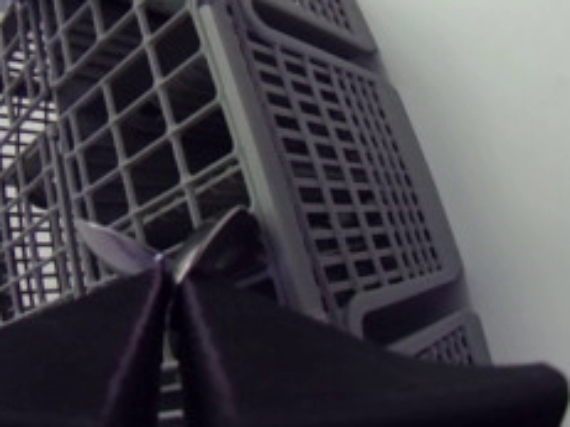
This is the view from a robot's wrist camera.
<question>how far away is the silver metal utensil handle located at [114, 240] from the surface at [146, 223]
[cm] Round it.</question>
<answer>3 cm.</answer>
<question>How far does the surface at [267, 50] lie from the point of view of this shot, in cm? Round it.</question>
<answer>16 cm.</answer>
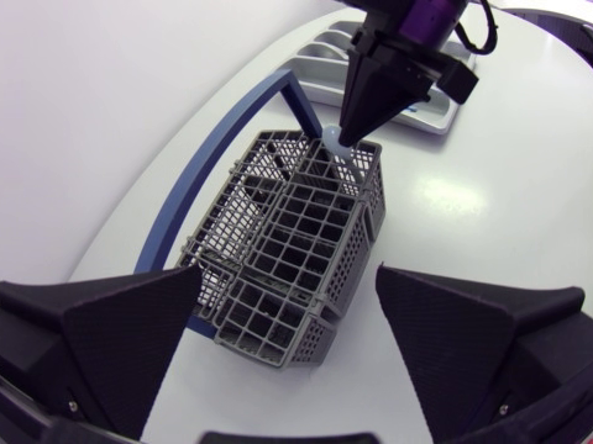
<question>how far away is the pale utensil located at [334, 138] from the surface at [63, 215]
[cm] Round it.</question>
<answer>59 cm.</answer>
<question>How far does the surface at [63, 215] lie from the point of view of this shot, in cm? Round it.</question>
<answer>46 cm.</answer>
